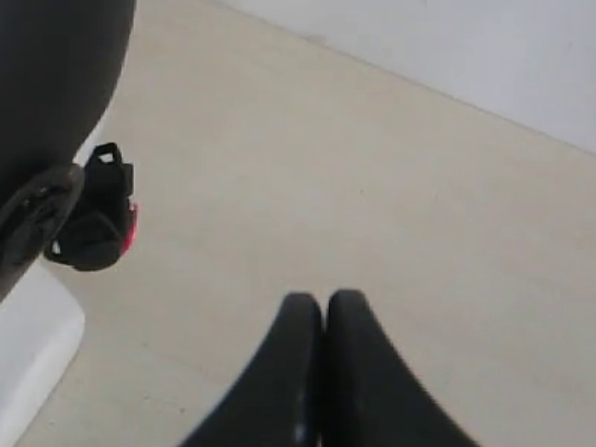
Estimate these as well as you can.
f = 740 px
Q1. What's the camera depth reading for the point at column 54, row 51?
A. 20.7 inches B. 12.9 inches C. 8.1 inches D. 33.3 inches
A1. C

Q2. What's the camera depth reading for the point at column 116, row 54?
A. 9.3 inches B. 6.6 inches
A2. A

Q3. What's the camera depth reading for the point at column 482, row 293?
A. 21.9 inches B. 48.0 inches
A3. A

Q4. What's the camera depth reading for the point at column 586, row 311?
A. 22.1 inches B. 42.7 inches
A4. A

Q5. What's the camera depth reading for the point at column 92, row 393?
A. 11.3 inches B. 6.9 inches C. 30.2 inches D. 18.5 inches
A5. D

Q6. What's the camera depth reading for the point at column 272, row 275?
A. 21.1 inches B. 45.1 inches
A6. A

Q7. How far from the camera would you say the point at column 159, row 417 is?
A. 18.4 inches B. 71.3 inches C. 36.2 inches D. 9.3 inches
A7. A

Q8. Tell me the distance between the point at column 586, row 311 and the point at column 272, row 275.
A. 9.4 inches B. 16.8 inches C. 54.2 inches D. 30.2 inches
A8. A

